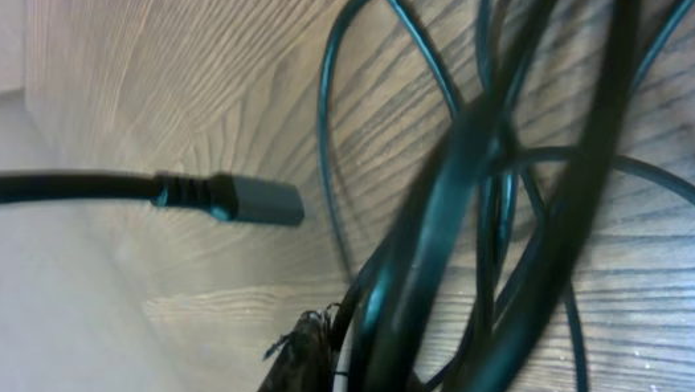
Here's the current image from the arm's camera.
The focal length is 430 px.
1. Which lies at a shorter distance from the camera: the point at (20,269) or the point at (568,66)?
The point at (568,66).
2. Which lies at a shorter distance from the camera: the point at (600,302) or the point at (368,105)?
The point at (600,302).
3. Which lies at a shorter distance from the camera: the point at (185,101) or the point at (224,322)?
The point at (185,101).
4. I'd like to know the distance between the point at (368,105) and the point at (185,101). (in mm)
~174 millimeters.
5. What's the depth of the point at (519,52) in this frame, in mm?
~138 millimeters.
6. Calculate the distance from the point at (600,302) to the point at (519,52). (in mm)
~97 millimeters.
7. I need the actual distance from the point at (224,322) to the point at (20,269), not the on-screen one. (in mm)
~432 millimeters.
